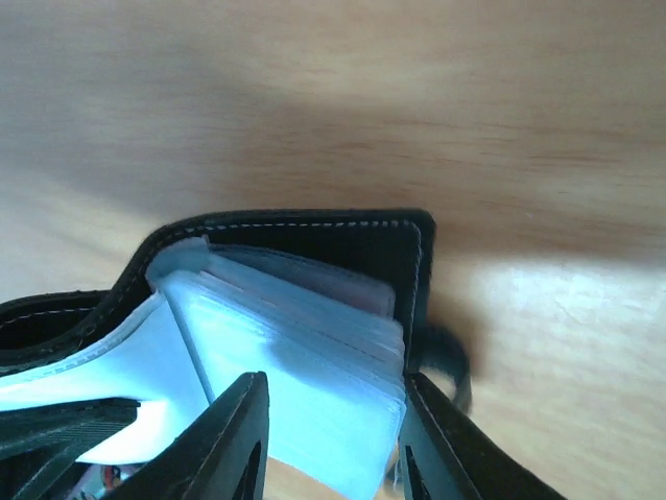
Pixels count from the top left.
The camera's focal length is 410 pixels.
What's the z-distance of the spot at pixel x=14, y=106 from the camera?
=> 20.7 cm
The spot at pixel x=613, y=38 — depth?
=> 7.4 cm
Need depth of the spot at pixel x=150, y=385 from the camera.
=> 11.2 cm
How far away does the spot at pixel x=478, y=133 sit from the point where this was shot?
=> 9.5 cm
